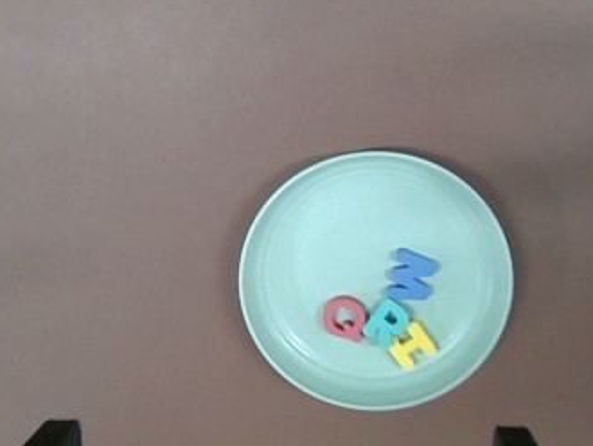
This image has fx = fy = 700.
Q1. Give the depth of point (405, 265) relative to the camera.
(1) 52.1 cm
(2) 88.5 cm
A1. 1

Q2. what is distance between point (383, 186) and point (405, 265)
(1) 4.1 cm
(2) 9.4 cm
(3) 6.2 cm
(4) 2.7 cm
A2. 3

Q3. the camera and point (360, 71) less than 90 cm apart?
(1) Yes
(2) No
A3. 1

